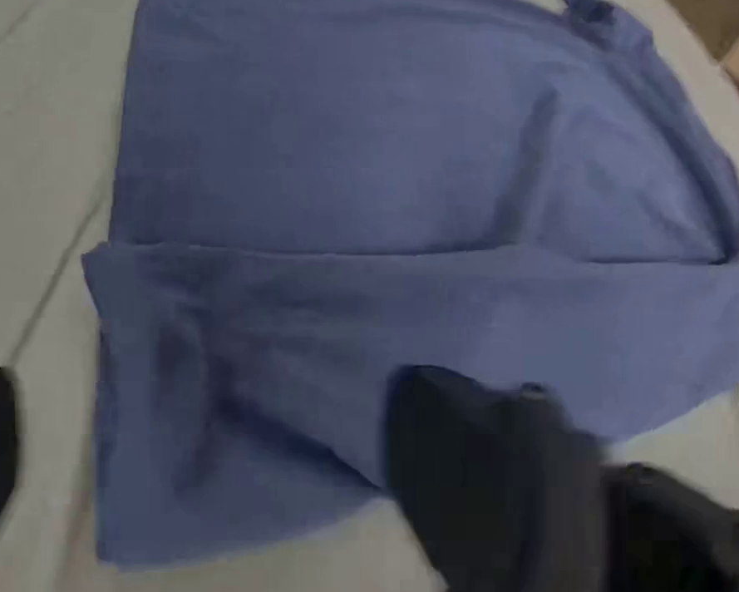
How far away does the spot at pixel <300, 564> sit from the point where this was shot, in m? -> 0.171 m.
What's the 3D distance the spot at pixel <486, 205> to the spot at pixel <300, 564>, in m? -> 0.206 m.
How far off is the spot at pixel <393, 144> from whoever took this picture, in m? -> 0.261 m.
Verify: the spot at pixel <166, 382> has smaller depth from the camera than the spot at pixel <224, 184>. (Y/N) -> Y.
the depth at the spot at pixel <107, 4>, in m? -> 0.215 m.
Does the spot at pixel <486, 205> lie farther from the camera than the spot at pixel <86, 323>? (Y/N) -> Y.
